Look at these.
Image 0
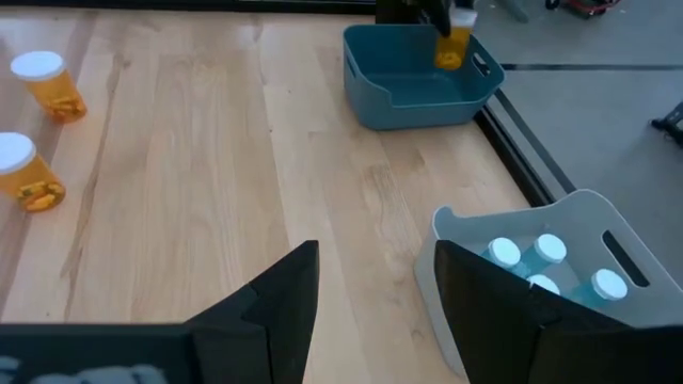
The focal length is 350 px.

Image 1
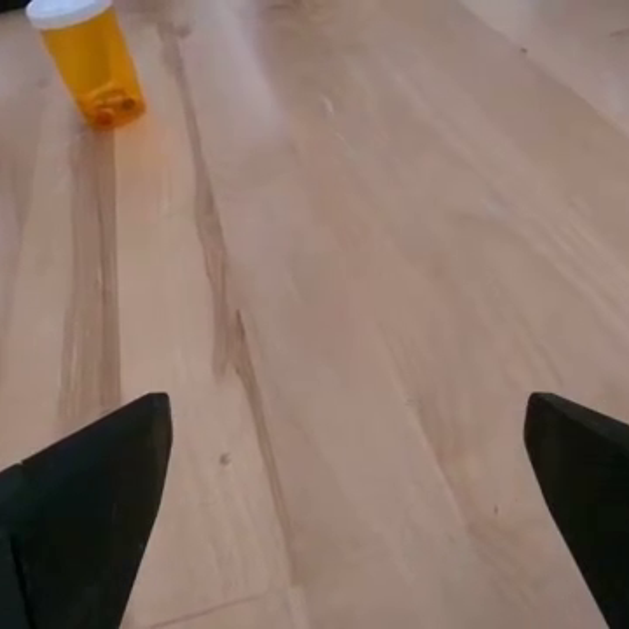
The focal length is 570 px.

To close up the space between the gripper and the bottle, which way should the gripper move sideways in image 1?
left
